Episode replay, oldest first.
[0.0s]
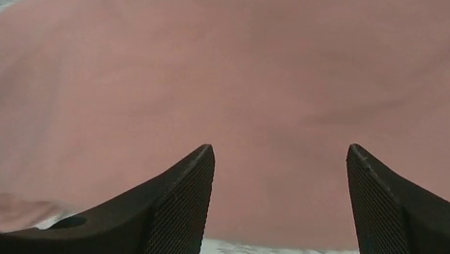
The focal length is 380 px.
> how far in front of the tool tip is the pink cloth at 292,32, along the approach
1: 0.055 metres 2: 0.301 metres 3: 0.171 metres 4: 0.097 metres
3
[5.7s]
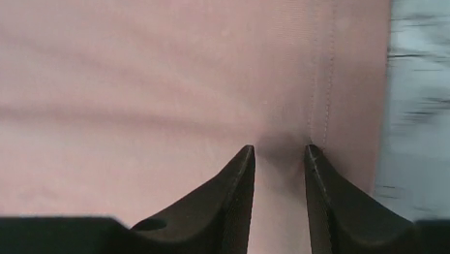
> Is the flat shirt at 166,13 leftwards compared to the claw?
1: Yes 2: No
1
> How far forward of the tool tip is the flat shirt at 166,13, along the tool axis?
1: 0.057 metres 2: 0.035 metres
1
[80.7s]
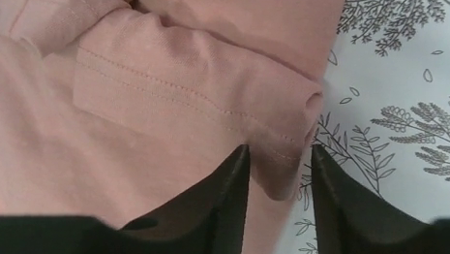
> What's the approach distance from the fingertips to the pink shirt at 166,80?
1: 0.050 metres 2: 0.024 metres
2
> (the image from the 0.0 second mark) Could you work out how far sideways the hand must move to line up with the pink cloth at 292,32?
0.009 metres right
